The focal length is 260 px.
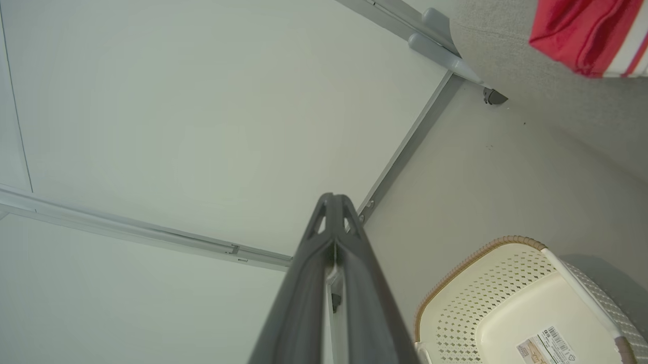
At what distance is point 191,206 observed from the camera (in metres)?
0.955

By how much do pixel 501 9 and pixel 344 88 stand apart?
20.62 inches

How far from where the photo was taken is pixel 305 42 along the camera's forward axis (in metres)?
0.686

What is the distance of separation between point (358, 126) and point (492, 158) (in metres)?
0.391

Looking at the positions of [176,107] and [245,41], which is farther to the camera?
[176,107]

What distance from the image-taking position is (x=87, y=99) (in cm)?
71.4

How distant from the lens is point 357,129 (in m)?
0.835

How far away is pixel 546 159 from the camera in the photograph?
48.9cm

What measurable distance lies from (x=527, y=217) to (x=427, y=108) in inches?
17.59

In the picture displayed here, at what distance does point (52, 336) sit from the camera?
69.7 centimetres

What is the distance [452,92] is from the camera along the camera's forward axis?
799 millimetres

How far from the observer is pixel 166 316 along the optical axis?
29.15 inches

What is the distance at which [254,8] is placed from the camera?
63.4cm

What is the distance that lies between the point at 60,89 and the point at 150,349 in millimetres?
806

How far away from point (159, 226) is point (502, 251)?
1105 mm

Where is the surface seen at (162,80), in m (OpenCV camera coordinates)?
(-0.456, -0.287, 0.707)

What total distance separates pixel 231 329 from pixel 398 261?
567 millimetres

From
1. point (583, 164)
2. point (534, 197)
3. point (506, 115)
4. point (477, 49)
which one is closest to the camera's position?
point (477, 49)

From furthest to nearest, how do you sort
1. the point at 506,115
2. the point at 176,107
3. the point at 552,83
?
the point at 176,107 > the point at 506,115 > the point at 552,83

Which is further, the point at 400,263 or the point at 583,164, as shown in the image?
the point at 400,263

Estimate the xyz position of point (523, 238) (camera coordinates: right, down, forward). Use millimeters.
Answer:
(277, 79, 344)

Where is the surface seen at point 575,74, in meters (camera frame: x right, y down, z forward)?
(0.205, -0.087, 0.195)
